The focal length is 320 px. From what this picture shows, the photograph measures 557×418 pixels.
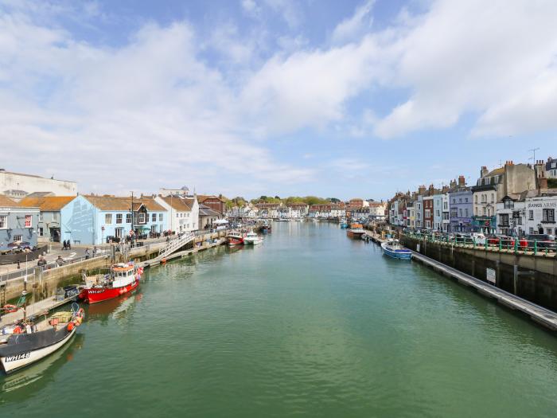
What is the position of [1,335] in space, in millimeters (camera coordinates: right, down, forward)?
(-14395, 6586, 16812)

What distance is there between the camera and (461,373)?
1633 cm

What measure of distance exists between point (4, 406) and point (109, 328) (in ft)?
29.3

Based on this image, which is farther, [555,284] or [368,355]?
[555,284]

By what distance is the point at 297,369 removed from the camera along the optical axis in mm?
16625

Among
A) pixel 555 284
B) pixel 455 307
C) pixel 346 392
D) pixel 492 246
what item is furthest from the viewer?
pixel 492 246

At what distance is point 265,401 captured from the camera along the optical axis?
555 inches

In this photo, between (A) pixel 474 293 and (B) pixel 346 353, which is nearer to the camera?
(B) pixel 346 353

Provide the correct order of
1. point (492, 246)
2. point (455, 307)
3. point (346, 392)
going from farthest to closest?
point (492, 246) > point (455, 307) > point (346, 392)

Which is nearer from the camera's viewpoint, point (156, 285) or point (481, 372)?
point (481, 372)

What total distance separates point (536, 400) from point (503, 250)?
57.2 ft

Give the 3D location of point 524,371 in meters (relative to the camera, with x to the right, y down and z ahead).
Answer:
(12.56, 8.28, 16.47)

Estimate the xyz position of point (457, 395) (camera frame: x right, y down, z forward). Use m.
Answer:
(7.97, 8.31, 14.41)

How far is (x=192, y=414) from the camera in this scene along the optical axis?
13.1 meters

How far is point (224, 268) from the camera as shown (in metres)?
46.0

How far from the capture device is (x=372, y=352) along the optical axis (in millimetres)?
18562

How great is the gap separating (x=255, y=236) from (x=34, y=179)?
158 feet

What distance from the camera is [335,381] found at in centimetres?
1552

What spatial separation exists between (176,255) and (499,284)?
43.5 meters

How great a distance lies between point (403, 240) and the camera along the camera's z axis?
67.2m

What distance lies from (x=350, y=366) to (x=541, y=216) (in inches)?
1633

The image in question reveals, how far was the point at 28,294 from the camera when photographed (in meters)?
25.4

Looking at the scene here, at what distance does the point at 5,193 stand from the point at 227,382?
66398 mm
